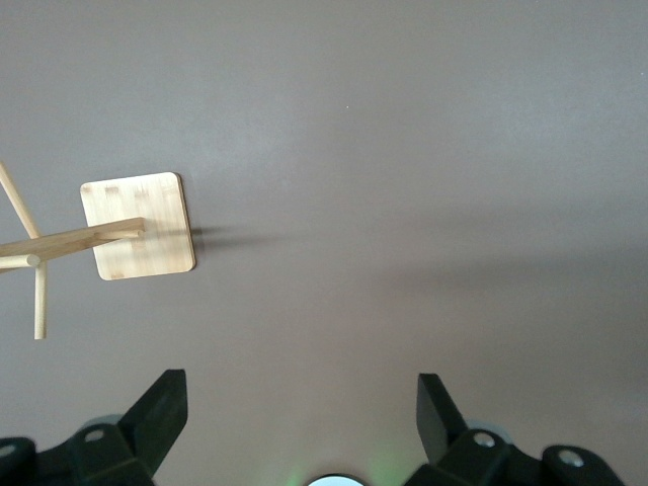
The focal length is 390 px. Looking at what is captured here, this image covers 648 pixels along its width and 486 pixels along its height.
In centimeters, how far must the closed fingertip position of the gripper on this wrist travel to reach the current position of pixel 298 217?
47.7

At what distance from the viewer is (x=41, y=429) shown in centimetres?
71.3

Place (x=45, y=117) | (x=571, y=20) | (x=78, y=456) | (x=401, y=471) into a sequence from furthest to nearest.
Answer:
(x=401, y=471) > (x=45, y=117) > (x=571, y=20) > (x=78, y=456)

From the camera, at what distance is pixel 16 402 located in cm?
70.4

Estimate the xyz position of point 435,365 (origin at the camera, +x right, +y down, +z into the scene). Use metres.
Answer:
(0.185, 0.200, 0.666)

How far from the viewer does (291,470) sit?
28.07 inches

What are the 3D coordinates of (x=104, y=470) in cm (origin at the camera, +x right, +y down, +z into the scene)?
(-4.9, 4.9, 8.6)

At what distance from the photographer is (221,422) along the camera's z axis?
70.0 centimetres

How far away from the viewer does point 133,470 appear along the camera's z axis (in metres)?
0.085

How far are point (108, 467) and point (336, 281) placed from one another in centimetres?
56.0

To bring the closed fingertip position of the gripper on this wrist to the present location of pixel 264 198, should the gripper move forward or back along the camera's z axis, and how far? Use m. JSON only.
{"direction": "forward", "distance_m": 0.459}

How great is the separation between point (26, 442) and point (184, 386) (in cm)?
5.6

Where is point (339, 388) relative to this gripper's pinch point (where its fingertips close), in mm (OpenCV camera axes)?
(32, 182, 515)

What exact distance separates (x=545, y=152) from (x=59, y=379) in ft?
2.959

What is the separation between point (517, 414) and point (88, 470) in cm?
74.5

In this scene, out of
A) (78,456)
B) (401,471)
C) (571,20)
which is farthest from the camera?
(401,471)

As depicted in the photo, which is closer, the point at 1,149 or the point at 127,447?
the point at 127,447

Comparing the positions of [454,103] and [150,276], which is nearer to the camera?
[454,103]

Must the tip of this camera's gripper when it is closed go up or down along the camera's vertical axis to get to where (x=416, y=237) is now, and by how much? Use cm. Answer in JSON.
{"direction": "up", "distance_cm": 7.8}

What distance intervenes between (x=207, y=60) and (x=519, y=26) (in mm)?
463

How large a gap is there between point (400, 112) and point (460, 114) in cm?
9.0

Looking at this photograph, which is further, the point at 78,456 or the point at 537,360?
the point at 537,360

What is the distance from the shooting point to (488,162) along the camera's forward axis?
602 millimetres

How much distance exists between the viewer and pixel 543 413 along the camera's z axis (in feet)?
2.217

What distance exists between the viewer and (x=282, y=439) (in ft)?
2.304

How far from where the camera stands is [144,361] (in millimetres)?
682

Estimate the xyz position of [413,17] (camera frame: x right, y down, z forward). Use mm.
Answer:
(126, -335, 568)
